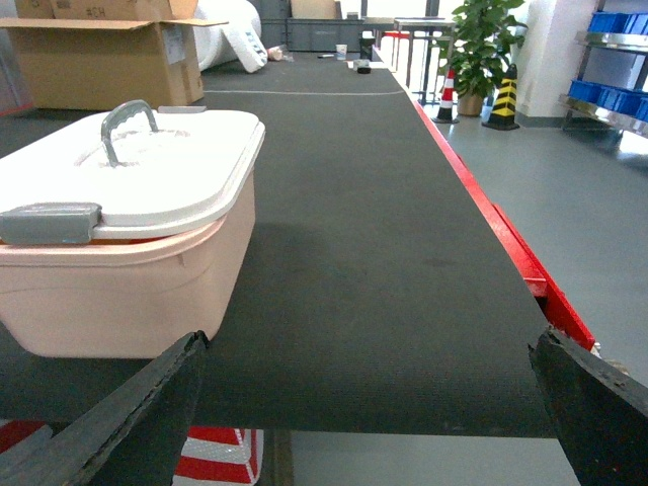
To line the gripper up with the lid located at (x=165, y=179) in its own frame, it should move 15.3 cm to the left and 4.8 cm down.
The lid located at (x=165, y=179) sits 34.1 cm from the camera.
